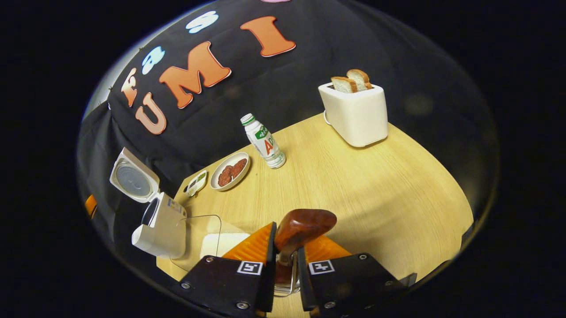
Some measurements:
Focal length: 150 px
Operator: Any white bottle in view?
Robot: yes
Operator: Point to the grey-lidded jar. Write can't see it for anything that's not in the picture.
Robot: can't see it
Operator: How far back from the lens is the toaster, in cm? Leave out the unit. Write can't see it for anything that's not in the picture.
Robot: 25.3
